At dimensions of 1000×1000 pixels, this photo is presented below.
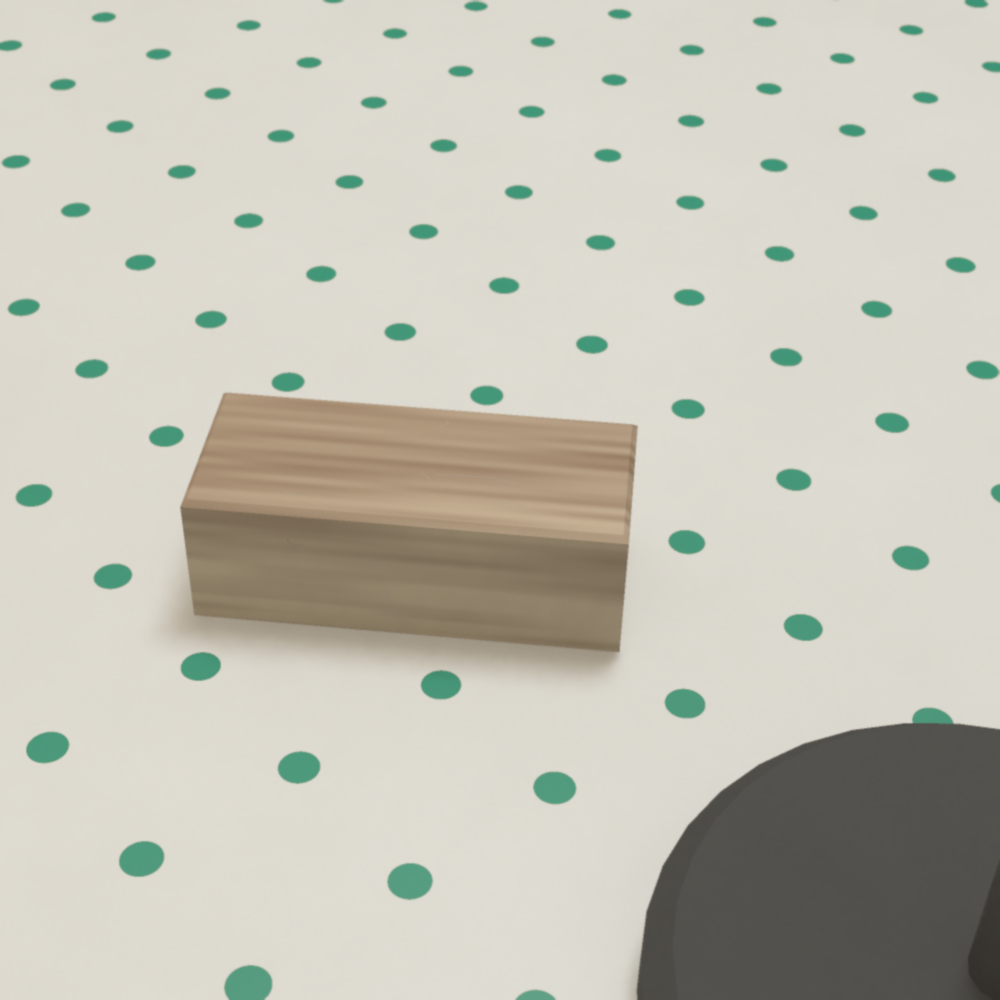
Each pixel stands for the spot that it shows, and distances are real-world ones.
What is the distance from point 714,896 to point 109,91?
0.358m

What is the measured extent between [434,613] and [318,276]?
14.3 cm

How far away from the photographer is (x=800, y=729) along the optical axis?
34.8cm

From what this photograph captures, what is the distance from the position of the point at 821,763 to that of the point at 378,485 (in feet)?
0.339

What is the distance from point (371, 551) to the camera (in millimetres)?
351

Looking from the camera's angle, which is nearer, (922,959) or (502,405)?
(922,959)

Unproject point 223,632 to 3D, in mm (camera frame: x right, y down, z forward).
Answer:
(-58, 28, 366)

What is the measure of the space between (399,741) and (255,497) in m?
0.056

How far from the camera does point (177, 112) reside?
1.772 ft

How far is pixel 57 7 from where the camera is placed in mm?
596

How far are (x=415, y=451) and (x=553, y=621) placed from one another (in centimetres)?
4.5

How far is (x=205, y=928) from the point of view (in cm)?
30.9

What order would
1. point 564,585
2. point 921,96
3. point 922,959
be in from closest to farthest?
point 922,959 < point 564,585 < point 921,96

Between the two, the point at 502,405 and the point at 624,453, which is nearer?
the point at 624,453

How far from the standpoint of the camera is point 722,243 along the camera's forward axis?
1.598ft

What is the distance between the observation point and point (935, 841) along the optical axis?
0.304m

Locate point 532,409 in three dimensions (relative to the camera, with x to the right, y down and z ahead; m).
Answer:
(0.008, -0.022, 0.427)

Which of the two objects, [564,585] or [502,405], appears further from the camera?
[502,405]

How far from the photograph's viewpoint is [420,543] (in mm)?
348

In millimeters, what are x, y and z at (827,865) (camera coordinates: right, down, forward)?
(56, 63, 300)

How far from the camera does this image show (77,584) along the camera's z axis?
1.235ft

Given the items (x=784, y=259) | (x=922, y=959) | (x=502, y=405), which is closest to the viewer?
(x=922, y=959)

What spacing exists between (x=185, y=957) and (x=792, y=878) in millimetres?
106
